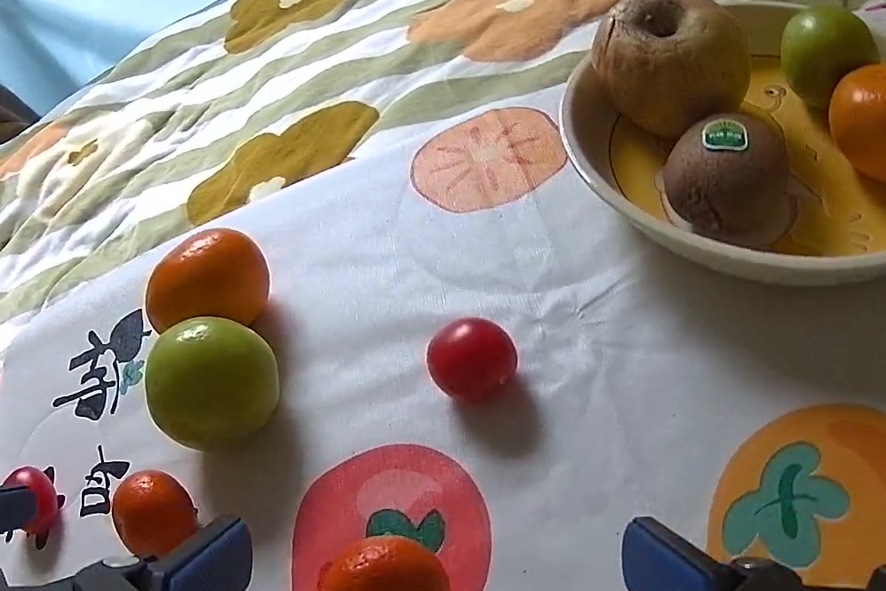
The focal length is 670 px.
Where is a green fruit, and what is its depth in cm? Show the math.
Pixel: (209, 378)
Edges: (211, 317), (211, 449)
Apparent size = 449 - 317 = 132 px
Physical size ~ 5.4 cm
Depth = focal length * physical size / apparent size = 670 * 5.4 / 132 = 27.4 cm
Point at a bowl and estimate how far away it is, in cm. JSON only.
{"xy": [856, 229], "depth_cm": 23.2}
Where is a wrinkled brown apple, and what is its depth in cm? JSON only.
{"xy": [668, 52], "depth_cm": 24.5}
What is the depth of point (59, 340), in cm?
37.5
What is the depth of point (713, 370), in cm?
22.9
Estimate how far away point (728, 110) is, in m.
0.257
